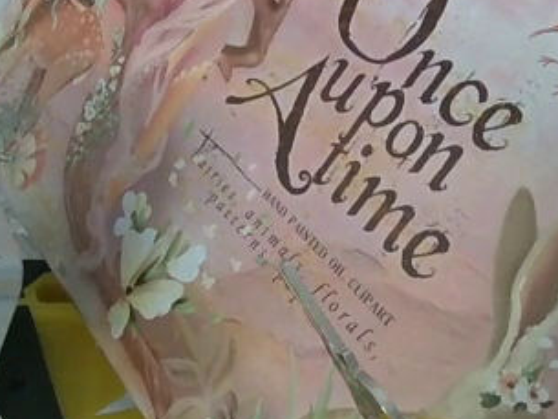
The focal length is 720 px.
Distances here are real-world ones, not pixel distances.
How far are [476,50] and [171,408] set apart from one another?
104mm

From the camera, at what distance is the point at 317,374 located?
0.146m

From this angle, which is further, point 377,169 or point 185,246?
point 185,246

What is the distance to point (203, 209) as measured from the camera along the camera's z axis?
175 millimetres

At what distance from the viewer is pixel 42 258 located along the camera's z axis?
8.81 inches

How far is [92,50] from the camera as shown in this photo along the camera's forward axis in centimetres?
21.6

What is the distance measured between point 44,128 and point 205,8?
0.211 ft

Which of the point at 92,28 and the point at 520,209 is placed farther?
the point at 92,28

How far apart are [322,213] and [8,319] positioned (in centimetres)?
6.8

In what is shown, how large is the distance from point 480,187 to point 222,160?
6.7 centimetres

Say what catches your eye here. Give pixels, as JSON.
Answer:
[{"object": "key", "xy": [355, 377]}]

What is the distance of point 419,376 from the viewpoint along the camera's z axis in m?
0.131

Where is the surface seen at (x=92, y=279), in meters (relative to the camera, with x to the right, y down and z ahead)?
(-0.047, 0.018, 0.195)

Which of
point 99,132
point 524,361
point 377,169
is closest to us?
point 524,361

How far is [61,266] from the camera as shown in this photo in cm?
20.4

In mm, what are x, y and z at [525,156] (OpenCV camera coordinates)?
(46, -10, 128)

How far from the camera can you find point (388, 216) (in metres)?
0.143

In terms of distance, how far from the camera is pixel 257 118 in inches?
6.76
